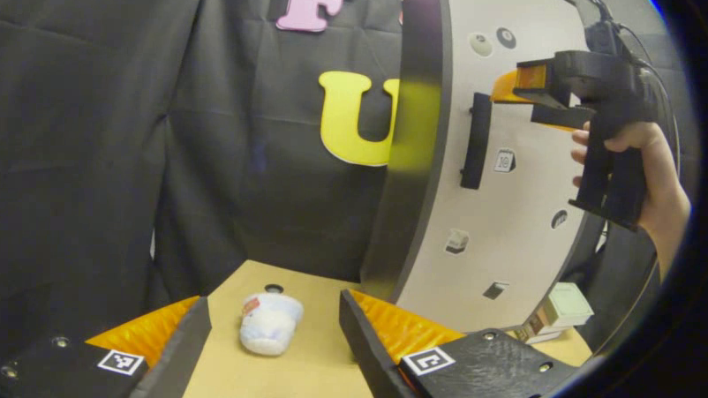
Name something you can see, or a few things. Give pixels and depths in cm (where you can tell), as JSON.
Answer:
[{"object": "dark glossy side panel", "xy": [418, 126], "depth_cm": 52.5}, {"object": "black vertical handle", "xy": [475, 139], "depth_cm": 41.1}, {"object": "small pale box", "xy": [563, 307]}, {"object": "wooden table", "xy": [241, 382]}]

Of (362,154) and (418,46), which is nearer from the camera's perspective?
(418,46)

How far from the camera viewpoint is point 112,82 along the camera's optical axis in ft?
1.941

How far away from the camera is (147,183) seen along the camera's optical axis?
86.7cm

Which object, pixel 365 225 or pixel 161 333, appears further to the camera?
pixel 365 225

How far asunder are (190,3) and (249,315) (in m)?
1.361

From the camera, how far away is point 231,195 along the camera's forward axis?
1.037 metres

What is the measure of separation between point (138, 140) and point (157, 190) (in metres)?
0.260

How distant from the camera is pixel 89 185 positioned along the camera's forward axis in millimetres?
616

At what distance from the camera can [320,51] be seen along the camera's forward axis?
913mm

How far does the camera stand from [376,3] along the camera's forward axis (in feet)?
2.915

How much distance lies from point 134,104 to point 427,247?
1.028 m

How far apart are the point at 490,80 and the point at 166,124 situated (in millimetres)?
1137

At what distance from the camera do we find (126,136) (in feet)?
2.362

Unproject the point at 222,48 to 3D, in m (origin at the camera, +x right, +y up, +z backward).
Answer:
(-0.492, 0.670, -0.869)

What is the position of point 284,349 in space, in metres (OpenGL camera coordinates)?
(-0.117, -0.369, -0.513)

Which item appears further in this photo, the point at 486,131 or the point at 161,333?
the point at 486,131

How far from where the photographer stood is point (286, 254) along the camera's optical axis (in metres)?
1.108
